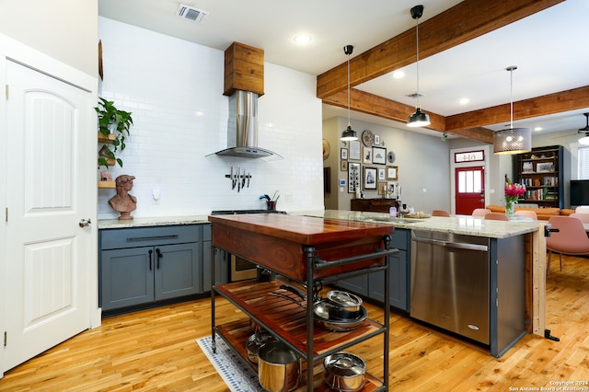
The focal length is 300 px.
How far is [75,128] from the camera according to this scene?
239 centimetres

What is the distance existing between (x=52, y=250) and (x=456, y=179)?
9603mm

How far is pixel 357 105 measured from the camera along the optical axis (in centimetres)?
505

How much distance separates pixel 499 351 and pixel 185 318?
2.51 metres

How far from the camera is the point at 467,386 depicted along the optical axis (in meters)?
1.77

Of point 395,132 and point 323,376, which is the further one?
point 395,132

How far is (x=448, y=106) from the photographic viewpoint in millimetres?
6035

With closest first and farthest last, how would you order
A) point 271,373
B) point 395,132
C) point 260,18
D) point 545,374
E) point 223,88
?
point 271,373
point 545,374
point 260,18
point 223,88
point 395,132

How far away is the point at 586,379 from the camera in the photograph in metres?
1.83

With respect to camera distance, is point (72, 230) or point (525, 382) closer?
point (525, 382)

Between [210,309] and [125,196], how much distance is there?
4.76 feet

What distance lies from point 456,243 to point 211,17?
3.15m

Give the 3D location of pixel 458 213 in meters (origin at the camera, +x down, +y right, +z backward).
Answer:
(0.52, 5.01, -9.14)

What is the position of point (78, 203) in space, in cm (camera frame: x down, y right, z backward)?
(6, -174, -241)

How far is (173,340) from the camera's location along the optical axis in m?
2.31

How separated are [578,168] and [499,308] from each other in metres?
7.90

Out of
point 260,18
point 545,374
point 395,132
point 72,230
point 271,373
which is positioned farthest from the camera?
point 395,132

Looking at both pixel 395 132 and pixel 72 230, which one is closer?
pixel 72 230

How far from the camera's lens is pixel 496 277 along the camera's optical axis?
6.79 ft

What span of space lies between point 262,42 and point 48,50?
2.17m

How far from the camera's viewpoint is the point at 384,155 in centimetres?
734

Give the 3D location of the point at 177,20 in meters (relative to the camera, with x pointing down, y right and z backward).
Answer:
(-1.85, -1.24, -3.16)

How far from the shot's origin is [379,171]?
23.7ft
